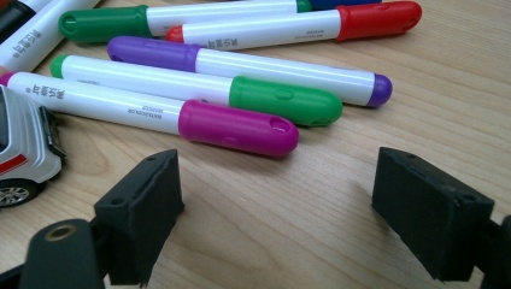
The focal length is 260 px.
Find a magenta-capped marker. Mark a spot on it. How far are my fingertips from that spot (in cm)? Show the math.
Where the fingertips would meet: at (275, 159), depth ≈ 11.2 cm
Magenta-capped marker: at (181, 118), depth ≈ 10.5 cm
Forward = object depth − fingertip depth = 10.5 − 11.2 = -0.7 cm
Right of the fingertips ≈ -3.8 cm
Down from the fingertips ≈ -1.7 cm
Distance = √(forward² + right² + down²) = √((-0.7)² + (-3.8)² + (-1.7)²) = 4.2 cm
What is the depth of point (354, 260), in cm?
9.5
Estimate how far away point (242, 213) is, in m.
0.103
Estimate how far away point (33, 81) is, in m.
0.114
